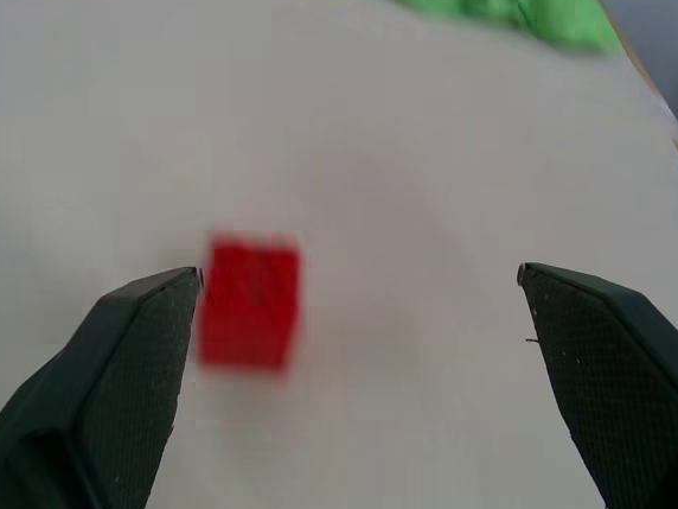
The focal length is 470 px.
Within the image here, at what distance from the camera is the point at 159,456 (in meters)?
0.078

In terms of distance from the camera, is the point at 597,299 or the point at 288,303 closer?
the point at 597,299

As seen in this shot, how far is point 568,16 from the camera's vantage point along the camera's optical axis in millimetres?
423

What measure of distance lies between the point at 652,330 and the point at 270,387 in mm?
109

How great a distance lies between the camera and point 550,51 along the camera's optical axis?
1.396 ft

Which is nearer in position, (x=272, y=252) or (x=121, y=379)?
(x=121, y=379)

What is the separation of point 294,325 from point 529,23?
0.434 meters

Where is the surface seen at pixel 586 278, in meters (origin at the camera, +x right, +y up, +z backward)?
(0.044, -0.004, -0.083)

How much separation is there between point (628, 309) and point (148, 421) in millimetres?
76

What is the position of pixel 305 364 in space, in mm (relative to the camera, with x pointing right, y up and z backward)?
(-11, -37, -157)

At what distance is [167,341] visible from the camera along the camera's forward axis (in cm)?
8.4

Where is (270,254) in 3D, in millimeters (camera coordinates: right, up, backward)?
(-22, 0, -151)

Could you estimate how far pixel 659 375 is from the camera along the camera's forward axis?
0.061 metres

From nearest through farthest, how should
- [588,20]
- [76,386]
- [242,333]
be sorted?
[76,386], [242,333], [588,20]

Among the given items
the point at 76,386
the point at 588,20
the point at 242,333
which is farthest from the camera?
the point at 588,20

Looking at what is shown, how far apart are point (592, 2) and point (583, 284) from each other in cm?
48.0

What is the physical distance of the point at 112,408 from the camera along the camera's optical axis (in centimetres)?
6.3

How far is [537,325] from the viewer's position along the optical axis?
0.316 feet

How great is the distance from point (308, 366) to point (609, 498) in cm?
10.0

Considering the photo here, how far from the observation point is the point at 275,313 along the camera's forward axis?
0.458 ft

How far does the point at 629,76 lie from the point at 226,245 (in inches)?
17.43

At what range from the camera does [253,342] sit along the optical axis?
144 mm

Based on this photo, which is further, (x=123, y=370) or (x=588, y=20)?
(x=588, y=20)
